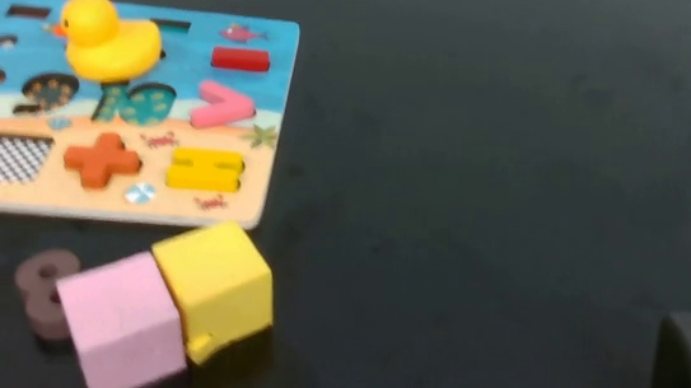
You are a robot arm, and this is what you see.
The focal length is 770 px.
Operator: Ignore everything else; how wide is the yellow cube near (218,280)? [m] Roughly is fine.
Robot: 0.04
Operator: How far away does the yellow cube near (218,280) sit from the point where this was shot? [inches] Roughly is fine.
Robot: 11
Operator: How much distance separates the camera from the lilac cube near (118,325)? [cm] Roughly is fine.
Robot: 26
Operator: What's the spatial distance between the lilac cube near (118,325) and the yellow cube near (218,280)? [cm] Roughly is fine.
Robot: 4
